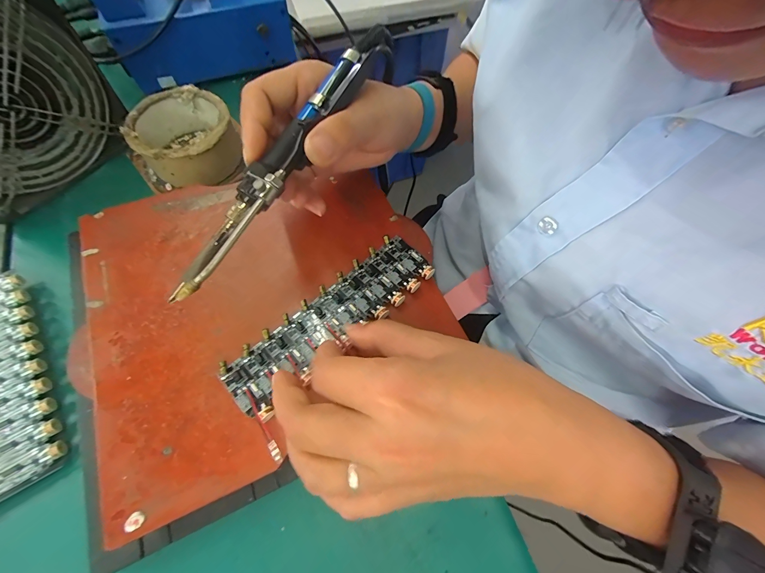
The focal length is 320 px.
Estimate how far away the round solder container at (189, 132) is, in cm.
30.5
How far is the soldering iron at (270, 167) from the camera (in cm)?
18.7
